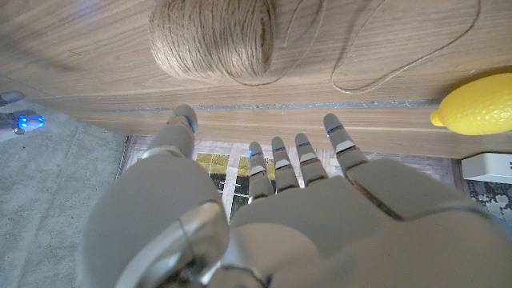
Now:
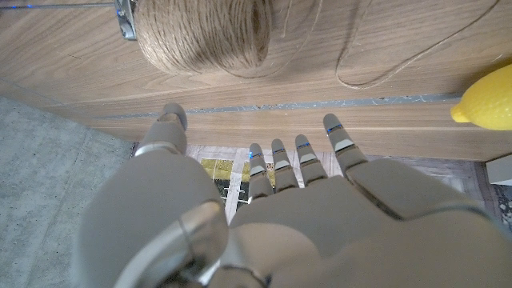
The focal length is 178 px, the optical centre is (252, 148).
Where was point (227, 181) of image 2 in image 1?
[223, 175]
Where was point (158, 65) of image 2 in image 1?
[169, 71]
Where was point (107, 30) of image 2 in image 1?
[112, 30]
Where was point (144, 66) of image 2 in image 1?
[146, 65]
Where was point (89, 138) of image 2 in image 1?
[80, 130]
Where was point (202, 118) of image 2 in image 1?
[200, 114]
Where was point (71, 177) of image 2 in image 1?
[63, 170]
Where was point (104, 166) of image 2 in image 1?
[96, 159]
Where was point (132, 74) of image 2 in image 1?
[133, 71]
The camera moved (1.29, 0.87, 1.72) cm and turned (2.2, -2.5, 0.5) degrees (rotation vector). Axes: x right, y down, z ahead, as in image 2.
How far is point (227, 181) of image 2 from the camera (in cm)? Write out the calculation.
Same point in image 1: (223, 175)
Lens distortion: small
Without the rotation = (223, 175) rotated by (-2.2, 2.5, -0.5) degrees = (231, 182)
Parallax in x = 231 - 227 = 4 px, too small to triangulate
Depth ≈ 64.2 cm
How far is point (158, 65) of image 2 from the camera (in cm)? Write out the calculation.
Same point in image 1: (169, 71)
Lens distortion: small, but non-square pixels can throw off triangulation
Depth ≈ 17.0 cm
